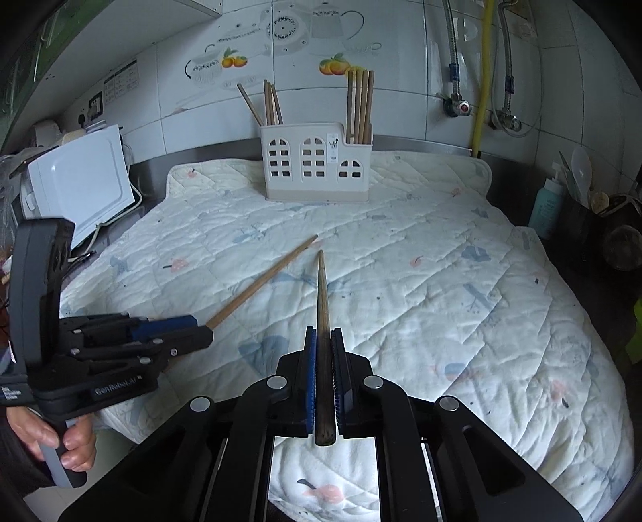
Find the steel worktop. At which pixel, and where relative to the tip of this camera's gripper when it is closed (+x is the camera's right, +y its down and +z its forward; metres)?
(208,150), offset (-0.271, -0.333, 0.372)

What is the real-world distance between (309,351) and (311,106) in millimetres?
524

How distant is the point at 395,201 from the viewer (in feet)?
1.414

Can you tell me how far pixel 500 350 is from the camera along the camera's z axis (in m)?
0.163

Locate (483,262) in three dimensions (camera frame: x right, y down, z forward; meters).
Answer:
(0.208, -0.014, 0.265)

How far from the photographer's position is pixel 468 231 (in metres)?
0.332

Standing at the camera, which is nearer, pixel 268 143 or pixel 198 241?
pixel 198 241

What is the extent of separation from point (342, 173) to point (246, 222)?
17.9 centimetres

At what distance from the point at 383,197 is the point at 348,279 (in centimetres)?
26.6

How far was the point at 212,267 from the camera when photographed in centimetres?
27.7

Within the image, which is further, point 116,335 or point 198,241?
point 198,241

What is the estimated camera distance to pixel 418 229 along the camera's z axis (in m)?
0.339

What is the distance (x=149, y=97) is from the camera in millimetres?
420

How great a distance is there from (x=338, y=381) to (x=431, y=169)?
20.27 inches

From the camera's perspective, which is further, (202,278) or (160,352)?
(202,278)

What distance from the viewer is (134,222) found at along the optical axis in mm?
487

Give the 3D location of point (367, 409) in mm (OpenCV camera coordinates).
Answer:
(14, 42, 67)

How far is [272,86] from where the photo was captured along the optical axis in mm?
375

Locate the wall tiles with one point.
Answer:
(401,47)
